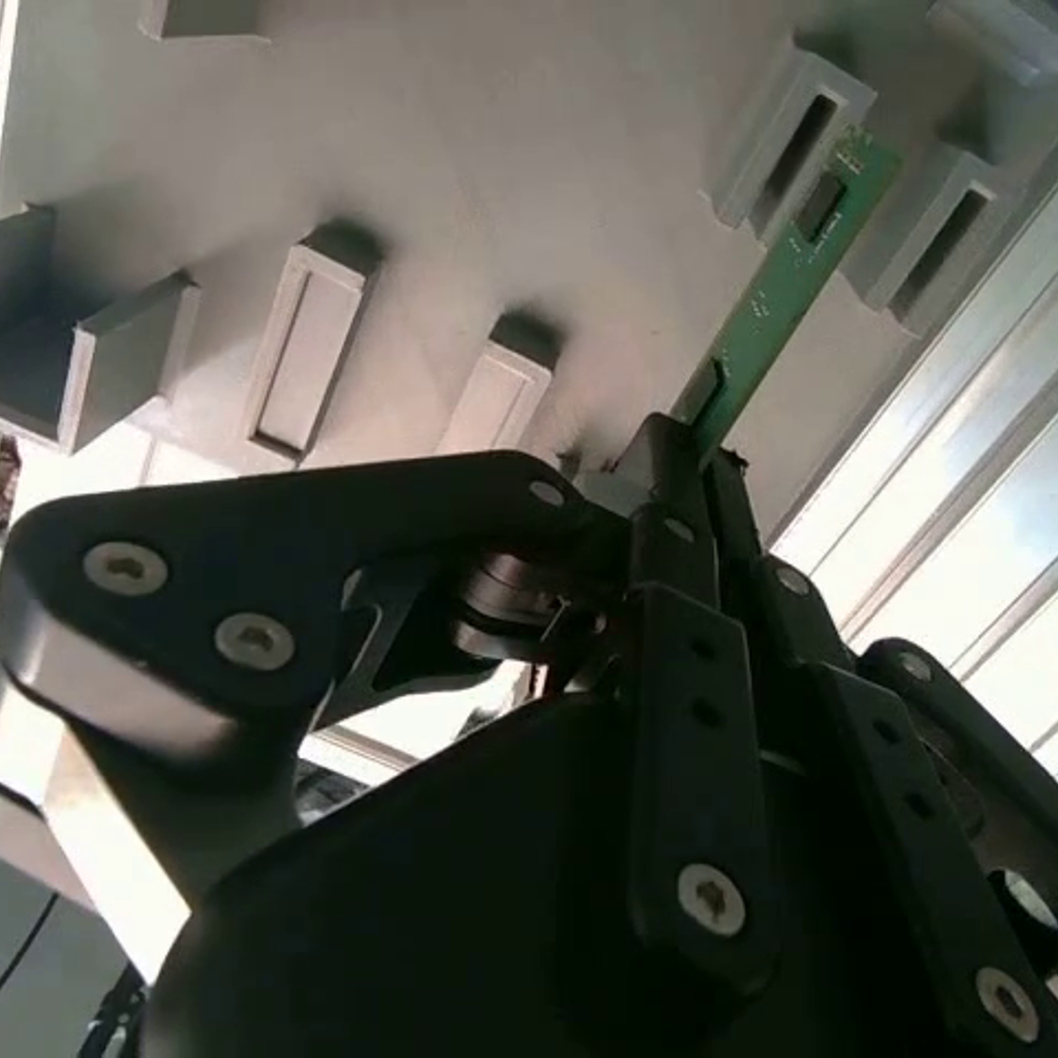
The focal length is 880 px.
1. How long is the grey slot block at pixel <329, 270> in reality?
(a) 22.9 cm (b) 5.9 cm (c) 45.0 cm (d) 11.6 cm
b
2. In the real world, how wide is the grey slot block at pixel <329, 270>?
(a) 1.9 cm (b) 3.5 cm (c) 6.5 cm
a
